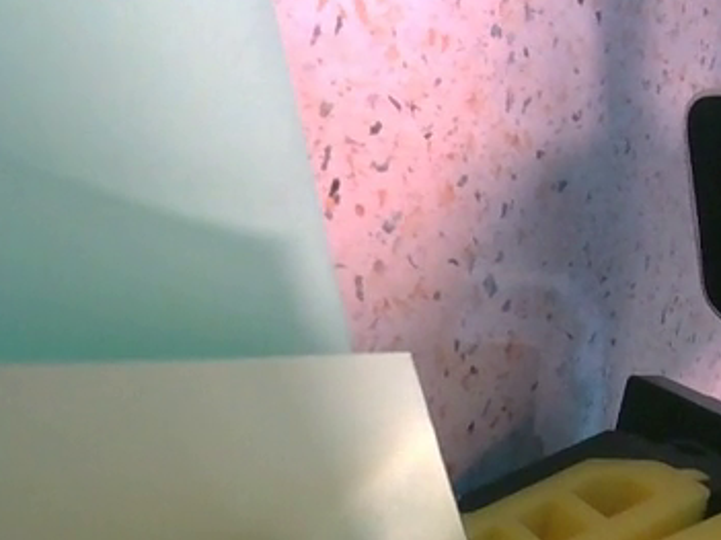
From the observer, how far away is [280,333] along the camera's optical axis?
0.092m

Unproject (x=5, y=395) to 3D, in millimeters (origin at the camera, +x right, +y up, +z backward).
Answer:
(-29, -10, -65)

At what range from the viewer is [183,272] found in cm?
8.1

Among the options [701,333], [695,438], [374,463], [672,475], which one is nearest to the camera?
[374,463]

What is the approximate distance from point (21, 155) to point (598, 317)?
137mm

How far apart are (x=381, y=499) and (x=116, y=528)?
3.3 cm

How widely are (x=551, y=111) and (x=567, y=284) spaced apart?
3.6 centimetres

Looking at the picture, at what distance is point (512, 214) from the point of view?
0.451ft

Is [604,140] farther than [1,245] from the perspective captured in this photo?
Yes

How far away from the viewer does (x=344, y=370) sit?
0.291 ft

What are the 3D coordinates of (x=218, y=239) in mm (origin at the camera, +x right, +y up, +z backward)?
(-15, 3, -84)

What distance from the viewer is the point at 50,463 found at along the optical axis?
0.068 m

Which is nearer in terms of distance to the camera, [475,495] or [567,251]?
[475,495]

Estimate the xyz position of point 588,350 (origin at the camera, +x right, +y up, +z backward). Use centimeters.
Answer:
(5.0, -1.8, -17.5)

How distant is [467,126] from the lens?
0.122 m

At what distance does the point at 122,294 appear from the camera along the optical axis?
0.075 m

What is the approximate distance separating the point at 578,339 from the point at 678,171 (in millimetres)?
62

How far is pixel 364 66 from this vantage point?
0.332 ft

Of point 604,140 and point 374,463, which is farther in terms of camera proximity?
point 604,140

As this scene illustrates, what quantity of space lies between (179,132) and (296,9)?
2.2 centimetres

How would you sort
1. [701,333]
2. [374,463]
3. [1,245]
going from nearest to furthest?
[1,245] < [374,463] < [701,333]

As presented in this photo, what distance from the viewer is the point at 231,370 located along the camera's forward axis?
0.261 ft

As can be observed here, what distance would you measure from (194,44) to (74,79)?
0.55 inches
